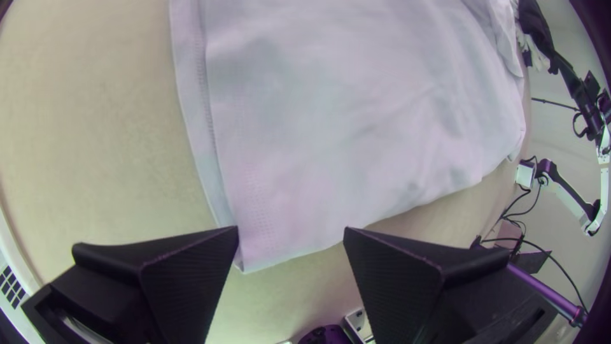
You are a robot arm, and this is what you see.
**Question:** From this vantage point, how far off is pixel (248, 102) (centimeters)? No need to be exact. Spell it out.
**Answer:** eleven centimetres

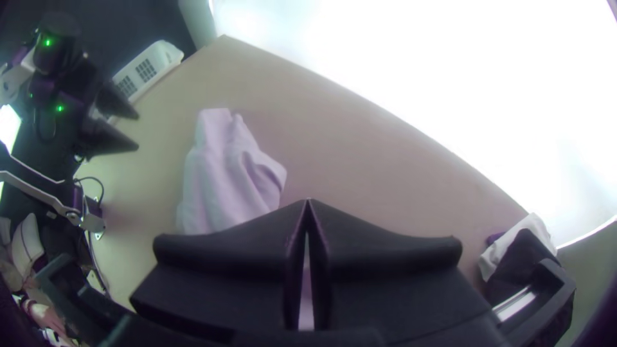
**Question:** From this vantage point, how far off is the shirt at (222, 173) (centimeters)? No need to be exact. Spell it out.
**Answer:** thirty-four centimetres

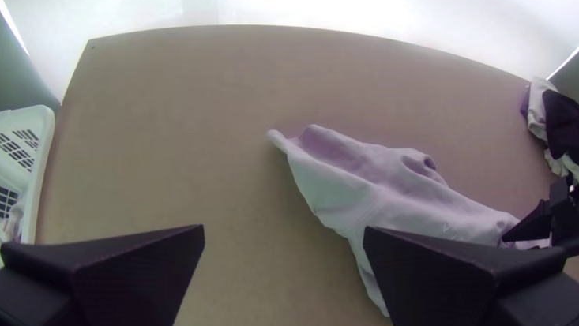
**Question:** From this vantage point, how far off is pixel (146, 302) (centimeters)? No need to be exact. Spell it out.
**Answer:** six centimetres

